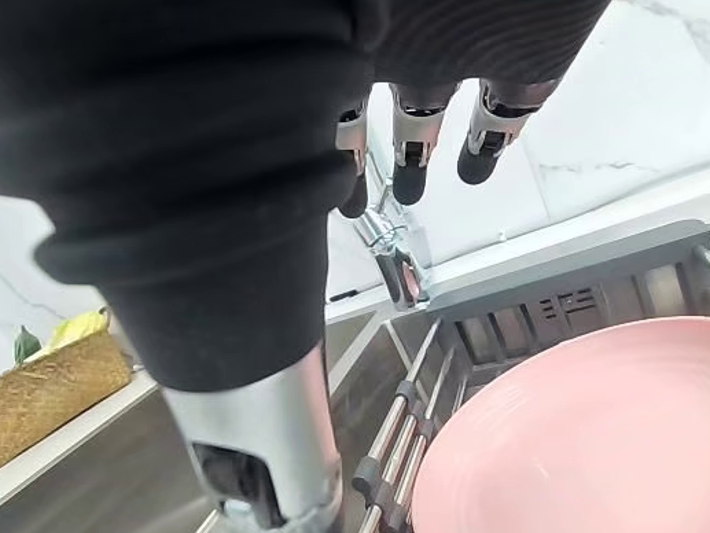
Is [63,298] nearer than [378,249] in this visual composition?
No

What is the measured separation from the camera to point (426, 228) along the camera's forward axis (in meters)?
0.536

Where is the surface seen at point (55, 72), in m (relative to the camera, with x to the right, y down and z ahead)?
(-0.031, -0.020, 0.042)

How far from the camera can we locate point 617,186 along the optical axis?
46.7cm

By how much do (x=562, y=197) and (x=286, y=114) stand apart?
0.498 m

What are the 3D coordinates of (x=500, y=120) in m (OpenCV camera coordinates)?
(0.046, -0.046, 0.138)

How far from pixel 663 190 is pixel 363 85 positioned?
475 mm

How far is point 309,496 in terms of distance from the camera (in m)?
0.066

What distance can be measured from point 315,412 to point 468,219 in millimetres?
485

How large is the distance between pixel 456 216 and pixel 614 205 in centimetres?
16.1

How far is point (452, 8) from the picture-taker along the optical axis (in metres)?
0.065

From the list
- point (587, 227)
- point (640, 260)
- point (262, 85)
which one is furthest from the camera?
point (587, 227)

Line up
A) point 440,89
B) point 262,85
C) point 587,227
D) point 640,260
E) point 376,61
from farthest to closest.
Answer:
point 587,227 > point 640,260 > point 440,89 > point 376,61 > point 262,85

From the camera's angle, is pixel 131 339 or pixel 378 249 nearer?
pixel 131 339

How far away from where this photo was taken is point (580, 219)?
46.4 cm

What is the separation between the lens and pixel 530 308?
40.2cm

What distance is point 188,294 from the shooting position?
0.053m

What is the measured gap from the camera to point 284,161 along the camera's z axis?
2.13 inches

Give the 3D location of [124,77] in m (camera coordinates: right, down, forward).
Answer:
(-0.024, -0.020, 0.044)

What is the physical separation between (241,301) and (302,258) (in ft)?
0.034

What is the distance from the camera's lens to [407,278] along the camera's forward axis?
461mm

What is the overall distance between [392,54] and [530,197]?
46.6 centimetres

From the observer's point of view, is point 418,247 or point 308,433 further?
point 418,247
